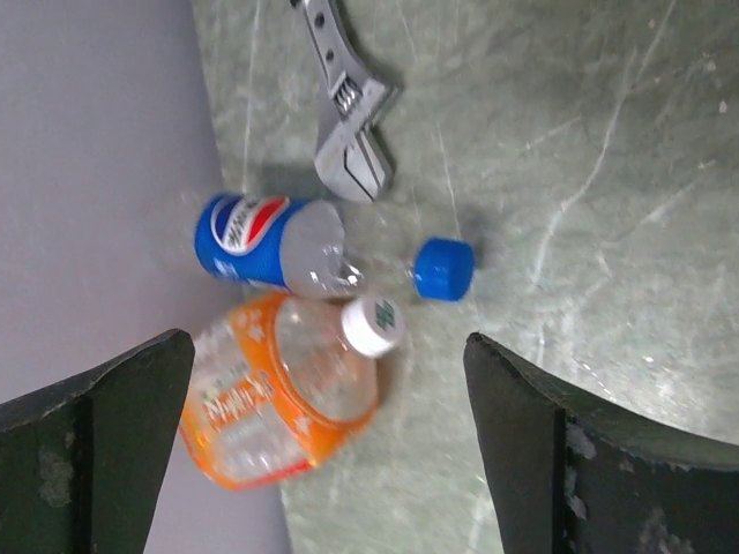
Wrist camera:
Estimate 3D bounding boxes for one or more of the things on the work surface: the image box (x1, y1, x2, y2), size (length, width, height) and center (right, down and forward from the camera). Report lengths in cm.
- clear Pepsi bottle: [193, 193, 476, 301]; [16.5, 5.1, 6.0]; [-2.1, -1.5, 28.1] cm

